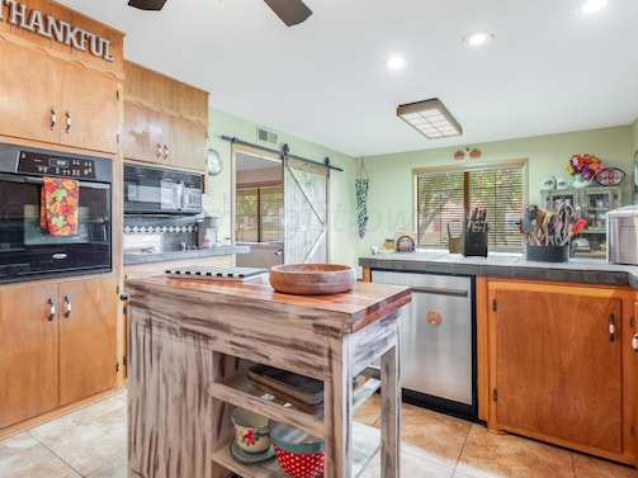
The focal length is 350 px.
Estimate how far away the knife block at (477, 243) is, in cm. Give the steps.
Edge pixels: (475, 231), (475, 256)
Physical size ≈ 16.5 cm
Size in the image = 256 - 231 = 25 px
Distance = focal length × physical size / size in the image = 350 × 16.5 / 25 = 231.0 cm
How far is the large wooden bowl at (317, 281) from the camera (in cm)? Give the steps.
Edge pixels: (268, 279), (356, 279)
Physical size ≈ 27.8 cm
Size in the image = 356 - 268 = 88 px
Distance = focal length × physical size / size in the image = 350 × 27.8 / 88 = 110.6 cm
